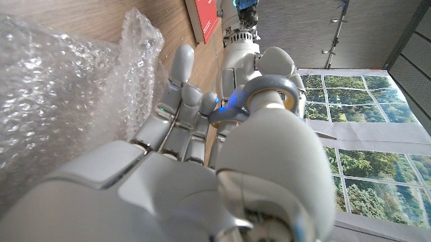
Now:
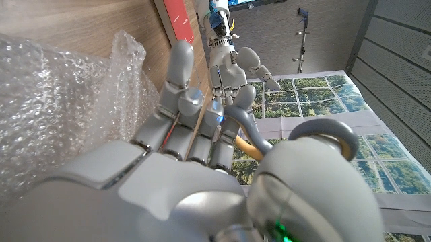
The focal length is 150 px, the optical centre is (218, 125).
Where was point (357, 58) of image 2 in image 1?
[400, 55]
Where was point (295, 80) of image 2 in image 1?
[325, 77]
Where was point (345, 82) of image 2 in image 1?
[387, 85]
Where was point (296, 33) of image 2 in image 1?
[331, 20]
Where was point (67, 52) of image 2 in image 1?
[65, 36]
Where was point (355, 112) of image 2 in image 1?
[398, 124]
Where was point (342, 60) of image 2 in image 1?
[381, 57]
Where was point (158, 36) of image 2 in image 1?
[179, 17]
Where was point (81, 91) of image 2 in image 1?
[83, 87]
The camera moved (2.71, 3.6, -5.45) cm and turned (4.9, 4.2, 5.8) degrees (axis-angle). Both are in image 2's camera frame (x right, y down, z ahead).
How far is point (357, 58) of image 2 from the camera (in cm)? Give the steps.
Same point in image 1: (400, 55)
Lens distortion: small, but non-square pixels can throw off triangulation
Estimated depth ≈ 179.4 cm
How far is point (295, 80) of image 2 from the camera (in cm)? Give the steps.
Same point in image 1: (325, 77)
Lens distortion: small
Corrected for the turn = (325, 77) rotated by (-4.9, -4.2, -5.8) degrees = (303, 83)
Disparity in x = 303 - 295 = 8 px, too small to triangulate
Estimated depth ≈ 104.7 cm
